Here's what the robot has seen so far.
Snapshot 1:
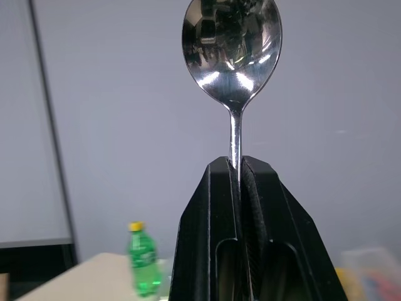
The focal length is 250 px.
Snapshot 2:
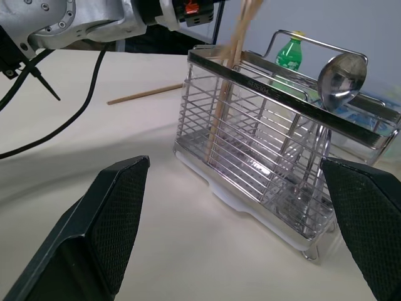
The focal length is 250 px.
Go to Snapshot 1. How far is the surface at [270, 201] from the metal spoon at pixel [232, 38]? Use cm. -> Somewhere around 8 cm.
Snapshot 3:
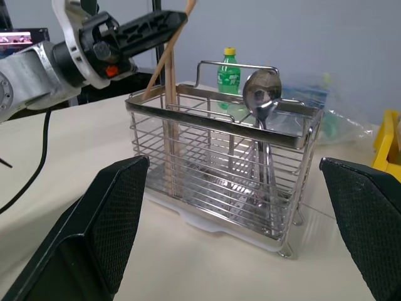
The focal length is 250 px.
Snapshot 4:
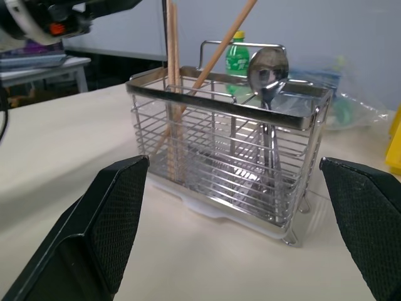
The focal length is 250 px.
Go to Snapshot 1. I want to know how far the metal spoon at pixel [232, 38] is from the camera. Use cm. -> Roughly 11 cm.
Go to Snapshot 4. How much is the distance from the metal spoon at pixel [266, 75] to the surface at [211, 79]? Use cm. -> 8 cm
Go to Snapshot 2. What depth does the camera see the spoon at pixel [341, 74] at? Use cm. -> That's 23 cm.
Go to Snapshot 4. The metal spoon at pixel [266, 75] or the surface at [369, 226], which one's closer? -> The surface at [369, 226] is nearer.
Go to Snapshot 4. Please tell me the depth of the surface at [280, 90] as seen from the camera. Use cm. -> It's roughly 26 cm from the lens.
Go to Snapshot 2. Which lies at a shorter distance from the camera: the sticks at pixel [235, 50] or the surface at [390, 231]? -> The surface at [390, 231] is nearer.
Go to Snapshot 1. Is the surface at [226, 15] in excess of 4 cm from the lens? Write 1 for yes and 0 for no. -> 1
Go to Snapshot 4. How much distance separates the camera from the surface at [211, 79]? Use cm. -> Somewhere near 31 cm.
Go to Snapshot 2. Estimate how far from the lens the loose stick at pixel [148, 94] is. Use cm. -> 51 cm from the camera.
